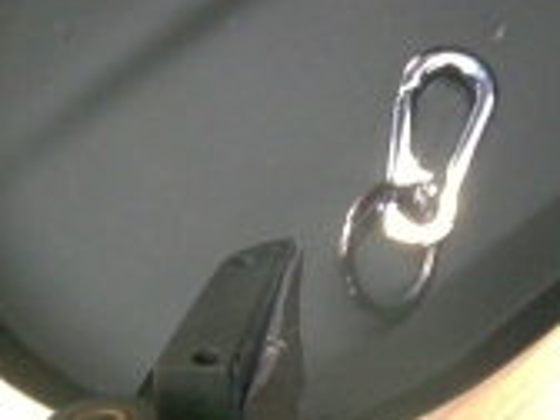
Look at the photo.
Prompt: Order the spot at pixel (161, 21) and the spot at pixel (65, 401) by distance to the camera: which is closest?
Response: spot at pixel (65, 401)

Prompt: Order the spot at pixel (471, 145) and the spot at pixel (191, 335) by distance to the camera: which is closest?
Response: spot at pixel (191, 335)

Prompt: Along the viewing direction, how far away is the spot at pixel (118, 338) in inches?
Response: 6.5

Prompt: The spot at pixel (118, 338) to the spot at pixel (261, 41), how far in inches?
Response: 3.0

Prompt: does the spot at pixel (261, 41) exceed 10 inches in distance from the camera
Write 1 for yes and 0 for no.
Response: 0

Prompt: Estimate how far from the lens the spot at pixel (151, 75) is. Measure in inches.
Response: 6.9

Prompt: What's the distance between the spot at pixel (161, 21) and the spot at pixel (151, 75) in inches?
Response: 0.5

